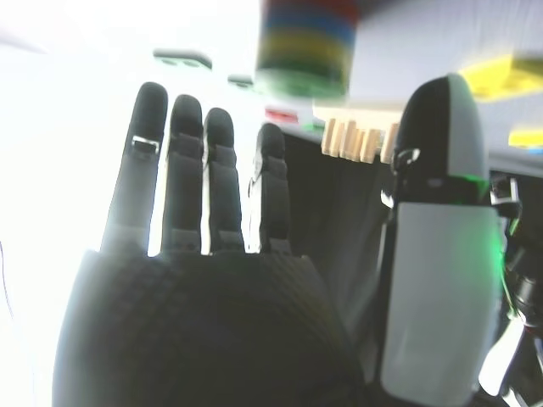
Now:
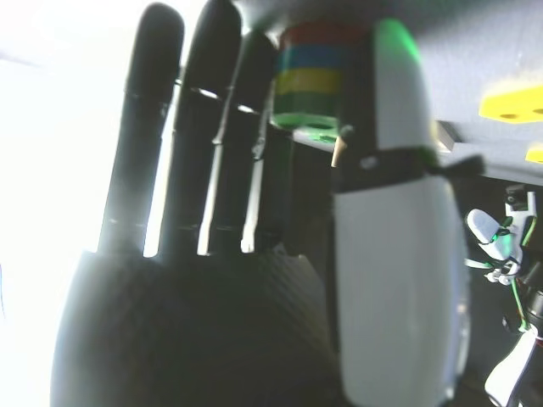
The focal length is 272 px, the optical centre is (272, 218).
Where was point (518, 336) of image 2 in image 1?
[507, 323]
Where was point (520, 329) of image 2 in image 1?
[509, 316]
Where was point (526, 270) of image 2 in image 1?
[511, 258]
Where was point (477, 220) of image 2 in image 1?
hidden
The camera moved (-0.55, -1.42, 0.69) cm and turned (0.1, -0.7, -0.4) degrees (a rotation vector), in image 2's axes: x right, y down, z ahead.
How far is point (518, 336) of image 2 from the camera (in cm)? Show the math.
Same point in image 1: (507, 323)
Lens distortion: too large to triangulate
Estimated depth ≈ 42.7 cm
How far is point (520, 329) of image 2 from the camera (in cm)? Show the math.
Same point in image 1: (509, 316)
Lens distortion: too large to triangulate
Estimated depth ≈ 42.4 cm
